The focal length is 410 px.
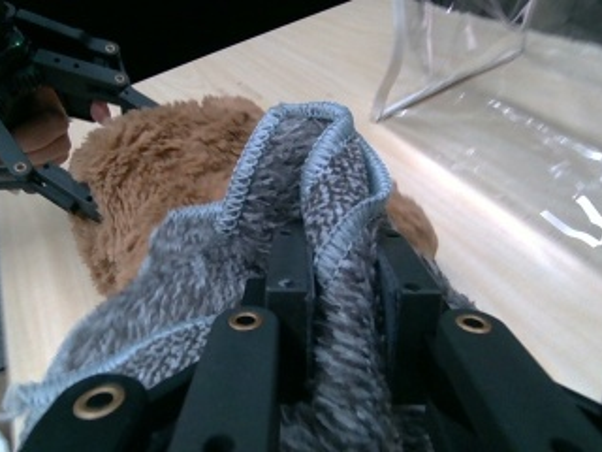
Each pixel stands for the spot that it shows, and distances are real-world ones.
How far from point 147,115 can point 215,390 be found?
0.597 feet

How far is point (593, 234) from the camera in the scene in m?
0.262

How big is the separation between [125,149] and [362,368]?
0.164 m

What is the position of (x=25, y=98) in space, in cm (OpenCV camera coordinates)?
(-16.1, -7.4, 23.5)

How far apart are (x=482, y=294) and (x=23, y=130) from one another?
29.1 centimetres

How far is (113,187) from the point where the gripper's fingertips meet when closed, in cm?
12.6

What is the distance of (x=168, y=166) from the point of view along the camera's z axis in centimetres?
18.6

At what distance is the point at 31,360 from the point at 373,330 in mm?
264

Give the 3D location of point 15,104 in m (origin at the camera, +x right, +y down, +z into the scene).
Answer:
(-0.163, -0.070, 0.230)

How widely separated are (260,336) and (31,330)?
27.8 cm

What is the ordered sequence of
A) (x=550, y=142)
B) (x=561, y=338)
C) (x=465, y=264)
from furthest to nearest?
(x=550, y=142), (x=465, y=264), (x=561, y=338)

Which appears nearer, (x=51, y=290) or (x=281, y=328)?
(x=281, y=328)

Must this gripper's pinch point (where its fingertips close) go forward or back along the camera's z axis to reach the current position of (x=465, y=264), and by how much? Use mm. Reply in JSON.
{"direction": "forward", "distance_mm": 148}

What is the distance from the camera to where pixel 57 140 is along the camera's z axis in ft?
0.849

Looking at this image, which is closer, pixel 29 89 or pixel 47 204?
pixel 29 89

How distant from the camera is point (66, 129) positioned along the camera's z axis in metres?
0.257

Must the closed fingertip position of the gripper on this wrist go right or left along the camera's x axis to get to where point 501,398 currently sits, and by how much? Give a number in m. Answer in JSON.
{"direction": "right", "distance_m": 0.018}

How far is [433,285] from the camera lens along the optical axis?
75mm

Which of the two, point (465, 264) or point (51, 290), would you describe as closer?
point (465, 264)

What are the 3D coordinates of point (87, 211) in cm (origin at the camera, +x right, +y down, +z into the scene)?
(-10.7, -0.7, 20.2)

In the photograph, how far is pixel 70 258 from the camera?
316 millimetres

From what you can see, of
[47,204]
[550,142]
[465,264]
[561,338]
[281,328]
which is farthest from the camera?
[47,204]

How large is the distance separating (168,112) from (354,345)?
168 millimetres

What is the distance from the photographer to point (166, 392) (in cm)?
6.3

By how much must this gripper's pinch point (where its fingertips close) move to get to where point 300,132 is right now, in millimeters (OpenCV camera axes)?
(-8, -34, 8)

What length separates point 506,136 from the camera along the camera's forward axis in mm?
346

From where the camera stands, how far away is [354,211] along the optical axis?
0.094 metres
